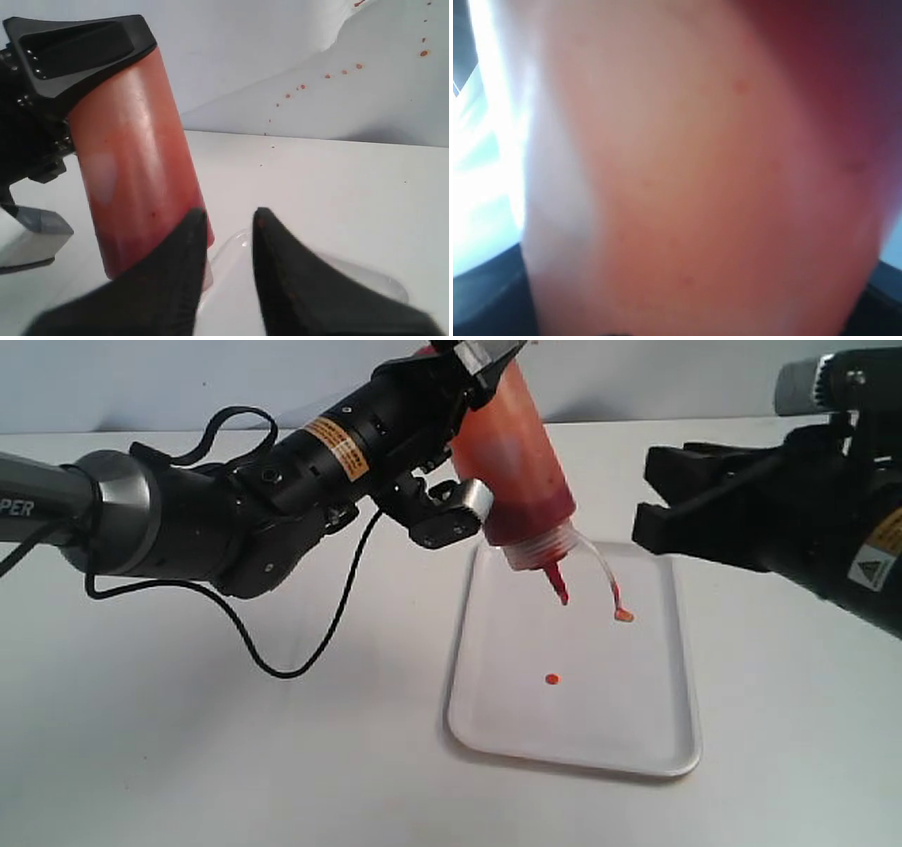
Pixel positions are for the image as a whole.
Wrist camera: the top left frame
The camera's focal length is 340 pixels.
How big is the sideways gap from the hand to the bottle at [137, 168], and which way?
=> 4.4 centimeters left
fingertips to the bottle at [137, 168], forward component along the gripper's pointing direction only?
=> 5.8 centimeters
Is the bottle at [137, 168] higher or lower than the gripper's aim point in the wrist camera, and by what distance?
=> 0.7 centimeters up
